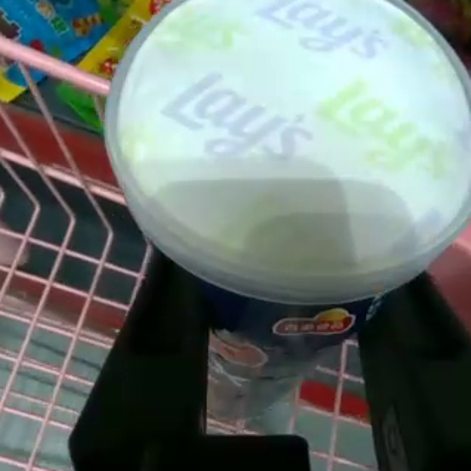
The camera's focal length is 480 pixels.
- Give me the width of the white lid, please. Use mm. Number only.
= 61
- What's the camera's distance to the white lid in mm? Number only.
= 75
